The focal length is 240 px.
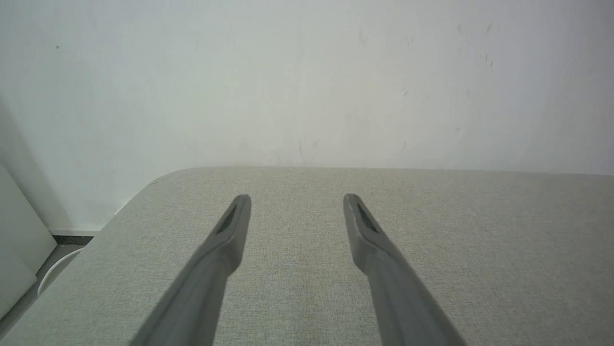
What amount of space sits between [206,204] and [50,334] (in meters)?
0.197

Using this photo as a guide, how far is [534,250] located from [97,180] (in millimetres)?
927

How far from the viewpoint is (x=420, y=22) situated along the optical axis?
45.8 centimetres

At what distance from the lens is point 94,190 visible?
0.659m

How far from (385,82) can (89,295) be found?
0.581 metres

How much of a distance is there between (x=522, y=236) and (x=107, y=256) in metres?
0.491

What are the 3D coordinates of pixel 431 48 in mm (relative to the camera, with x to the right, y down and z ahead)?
(261, -244, 483)

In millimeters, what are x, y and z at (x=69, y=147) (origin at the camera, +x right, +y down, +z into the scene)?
(-611, -48, 587)

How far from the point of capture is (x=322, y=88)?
52.6 cm

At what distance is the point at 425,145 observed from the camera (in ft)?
1.972

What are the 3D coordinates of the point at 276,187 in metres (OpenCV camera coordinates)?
(-0.048, 0.035, 0.381)

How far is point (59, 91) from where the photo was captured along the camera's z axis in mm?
512

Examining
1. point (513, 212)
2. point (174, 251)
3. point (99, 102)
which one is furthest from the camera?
point (99, 102)

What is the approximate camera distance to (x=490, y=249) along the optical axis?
25.6 centimetres

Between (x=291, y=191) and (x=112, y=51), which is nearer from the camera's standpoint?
(x=291, y=191)

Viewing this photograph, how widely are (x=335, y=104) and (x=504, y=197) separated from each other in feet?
1.175

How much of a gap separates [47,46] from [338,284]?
0.721 m

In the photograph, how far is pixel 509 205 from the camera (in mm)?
327

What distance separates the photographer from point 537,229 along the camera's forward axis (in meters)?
0.281

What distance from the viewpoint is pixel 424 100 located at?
0.541 meters

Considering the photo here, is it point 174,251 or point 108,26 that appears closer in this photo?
point 174,251

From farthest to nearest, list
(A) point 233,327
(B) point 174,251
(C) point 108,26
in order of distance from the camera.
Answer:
(C) point 108,26 > (B) point 174,251 > (A) point 233,327

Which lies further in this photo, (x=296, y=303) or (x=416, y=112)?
(x=416, y=112)
